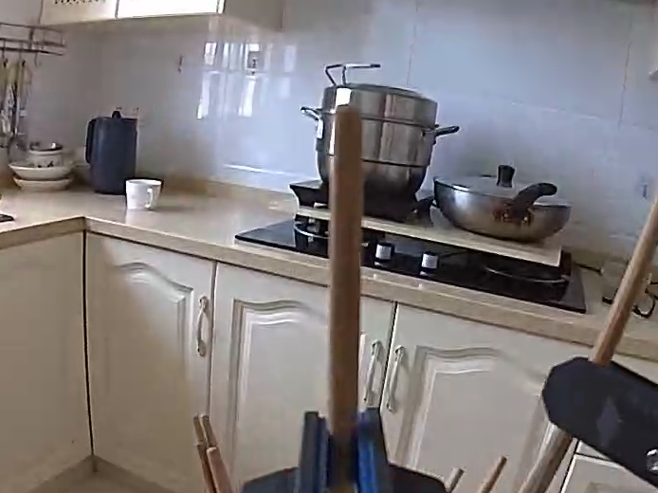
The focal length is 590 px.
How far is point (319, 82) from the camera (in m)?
1.621
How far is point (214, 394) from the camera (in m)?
1.339
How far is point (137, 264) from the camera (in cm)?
136.6
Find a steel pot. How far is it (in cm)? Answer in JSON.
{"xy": [484, 206], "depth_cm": 121.0}
